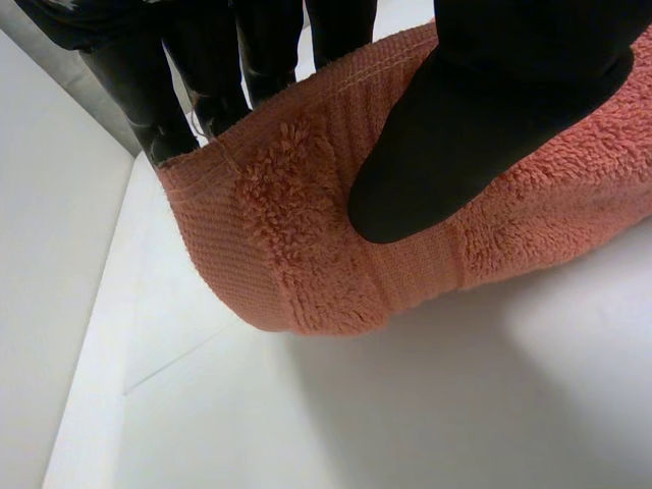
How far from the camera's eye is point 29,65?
0.556 meters

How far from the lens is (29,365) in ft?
0.971

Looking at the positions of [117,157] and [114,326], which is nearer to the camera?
[114,326]

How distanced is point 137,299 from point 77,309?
64 mm

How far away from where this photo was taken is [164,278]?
1.165 ft

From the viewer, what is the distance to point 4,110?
1.472ft

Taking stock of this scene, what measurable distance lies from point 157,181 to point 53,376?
0.297 metres

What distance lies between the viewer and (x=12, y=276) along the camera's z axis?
32.9cm

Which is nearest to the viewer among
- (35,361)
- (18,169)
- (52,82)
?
(35,361)

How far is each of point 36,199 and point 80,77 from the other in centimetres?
31.2

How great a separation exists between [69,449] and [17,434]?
0.033 m

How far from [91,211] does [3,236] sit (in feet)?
0.460

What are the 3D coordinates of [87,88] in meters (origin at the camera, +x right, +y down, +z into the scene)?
(-0.380, -0.253, 0.627)

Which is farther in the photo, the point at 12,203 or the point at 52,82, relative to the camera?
the point at 52,82

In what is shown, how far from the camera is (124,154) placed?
66.3 cm

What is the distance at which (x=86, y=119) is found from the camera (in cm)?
61.5

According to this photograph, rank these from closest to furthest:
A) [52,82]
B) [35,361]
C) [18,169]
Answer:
[35,361]
[18,169]
[52,82]

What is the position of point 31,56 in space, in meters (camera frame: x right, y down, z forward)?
(-0.435, -0.282, 0.583)

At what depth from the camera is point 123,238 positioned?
0.462 m

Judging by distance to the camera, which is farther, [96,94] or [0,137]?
[96,94]

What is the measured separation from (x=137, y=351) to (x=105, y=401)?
3.9 cm

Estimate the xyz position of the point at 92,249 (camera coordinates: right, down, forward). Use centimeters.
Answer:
(-25.9, 0.1, 43.9)

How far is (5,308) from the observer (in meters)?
0.307
